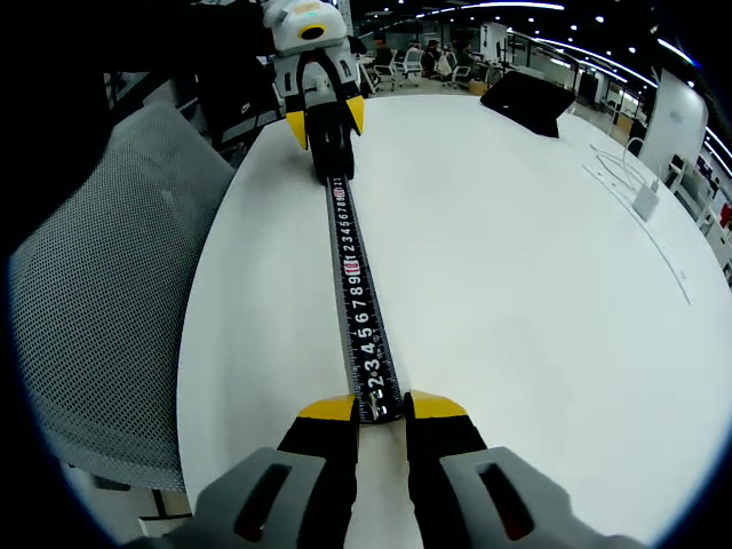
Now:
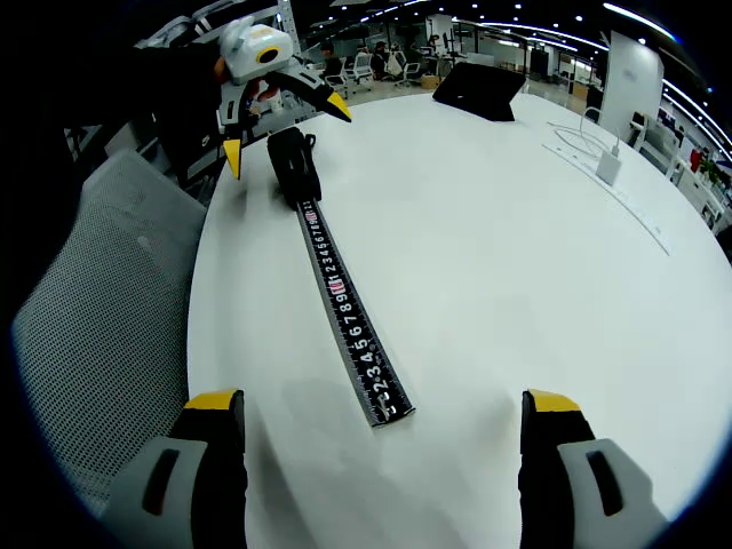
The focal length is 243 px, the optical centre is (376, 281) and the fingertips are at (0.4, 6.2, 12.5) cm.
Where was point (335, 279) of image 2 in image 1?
[351, 260]
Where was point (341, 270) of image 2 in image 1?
[359, 252]
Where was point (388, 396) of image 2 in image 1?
[382, 395]
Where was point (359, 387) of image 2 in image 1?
[353, 378]
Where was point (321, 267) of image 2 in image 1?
[340, 244]
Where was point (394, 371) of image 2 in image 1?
[393, 368]
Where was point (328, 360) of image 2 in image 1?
[327, 343]
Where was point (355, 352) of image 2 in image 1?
[356, 340]
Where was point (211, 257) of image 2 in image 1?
[230, 220]
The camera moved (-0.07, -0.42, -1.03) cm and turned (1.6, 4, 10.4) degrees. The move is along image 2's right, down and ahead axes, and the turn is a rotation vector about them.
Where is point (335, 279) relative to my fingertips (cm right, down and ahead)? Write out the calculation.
In image 1: (351, 260)
Lens distortion: small
With the camera's turn undone = (351, 260) rotated by (-1.6, -4, -10.4) degrees = (331, 273)
Disparity in y = 273 - 279 = -6 px, too small to triangulate
Estimated depth ≈ 18.3 cm
Right of the camera = (x - centre x) * depth / focal length = (335 - 376) * 18.3 / 243 = -3.1 cm
Down from the camera = (y - centre y) * depth / focal length = (279 - 281) * 18.3 / 243 = -0.2 cm
Offset = (right, down, depth) - fingertips = (-3.1, -0.2, 18.3) - (0.4, 6.2, 12.5) = (-3.5, -6.4, 5.8) cm
Is that point where the fingertips would close? no
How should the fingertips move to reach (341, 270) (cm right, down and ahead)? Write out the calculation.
In image 1: (359, 252)
Lens distortion: small
With the camera's turn undone = (359, 252) rotated by (-1.6, -4, -10.4) degrees = (338, 264)
Disparity in y = 264 - 270 = -6 px, too small to triangulate
Estimated depth ≈ 18.8 cm
Right of the camera = (x - centre x) * depth / focal length = (341 - 376) * 18.8 / 243 = -2.7 cm
Down from the camera = (y - centre y) * depth / focal length = (270 - 281) * 18.8 / 243 = -0.9 cm
Offset = (right, down, depth) - fingertips = (-2.7, -0.9, 18.8) - (0.4, 6.2, 12.5) = (-3.1, -7.1, 6.3) cm
Is that point where the fingertips would close? no
